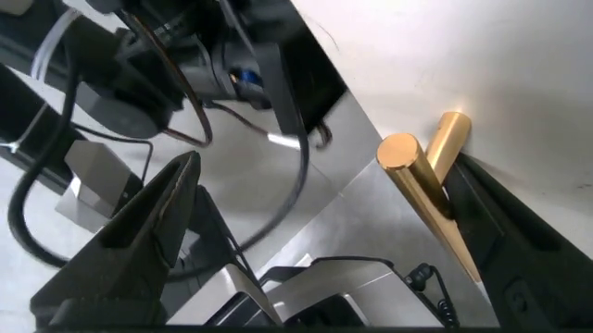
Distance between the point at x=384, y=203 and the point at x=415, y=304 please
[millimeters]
301 mm
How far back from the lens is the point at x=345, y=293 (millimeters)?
621 mm
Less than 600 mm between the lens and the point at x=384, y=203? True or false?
false
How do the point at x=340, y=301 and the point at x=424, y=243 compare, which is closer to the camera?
the point at x=340, y=301
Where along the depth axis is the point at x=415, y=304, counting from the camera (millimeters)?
584 mm
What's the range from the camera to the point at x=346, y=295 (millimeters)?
618 mm
